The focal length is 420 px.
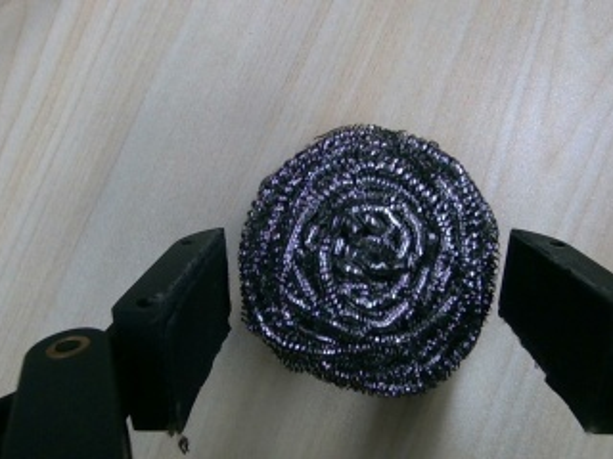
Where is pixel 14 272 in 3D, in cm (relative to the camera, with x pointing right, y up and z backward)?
(-8.4, -1.2, -12.4)

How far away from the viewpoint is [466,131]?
0.12 meters

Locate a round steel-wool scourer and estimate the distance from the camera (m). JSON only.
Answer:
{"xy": [368, 257], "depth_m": 0.082}

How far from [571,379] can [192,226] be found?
0.10m

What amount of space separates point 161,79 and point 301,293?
0.278 ft

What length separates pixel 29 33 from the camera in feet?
0.42

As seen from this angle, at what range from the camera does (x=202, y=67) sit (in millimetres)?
127

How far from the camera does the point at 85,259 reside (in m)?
0.12

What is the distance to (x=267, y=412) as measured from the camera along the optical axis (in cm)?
11.9

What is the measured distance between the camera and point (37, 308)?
0.12m

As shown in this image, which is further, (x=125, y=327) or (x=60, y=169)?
(x=60, y=169)

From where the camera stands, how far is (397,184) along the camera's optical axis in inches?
3.33

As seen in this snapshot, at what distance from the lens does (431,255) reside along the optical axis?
0.08m

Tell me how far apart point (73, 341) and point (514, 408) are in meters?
0.11

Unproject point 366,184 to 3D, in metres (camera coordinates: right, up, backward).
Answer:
(0.012, 0.009, -0.084)

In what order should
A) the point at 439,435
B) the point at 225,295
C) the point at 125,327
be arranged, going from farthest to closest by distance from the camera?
1. the point at 439,435
2. the point at 225,295
3. the point at 125,327

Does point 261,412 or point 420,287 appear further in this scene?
point 261,412

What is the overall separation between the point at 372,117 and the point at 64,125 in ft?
0.30
